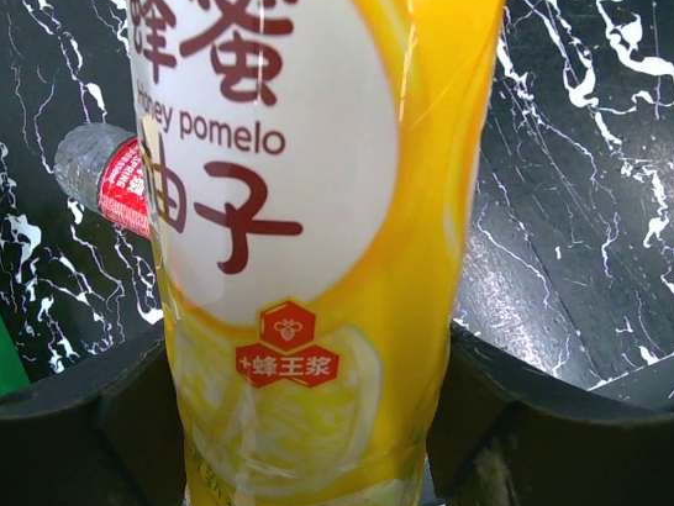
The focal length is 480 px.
- Tell me the distance between the camera and the spot at pixel (149, 358). A rough figure will do. Say it as you would aloud.
- Nine centimetres.
- How far away does the spot at pixel (247, 300) sit from the point where this was shot? A rough figure will do. Say it as you would aloud.
- Seven centimetres.
- Of the spot at pixel (485, 46) and the spot at pixel (391, 430), which is a longer way from the camera?
- The spot at pixel (391, 430).
- depth of the spot at pixel (356, 125)
A rough figure will do. Say it as you would aloud.
- Six centimetres.
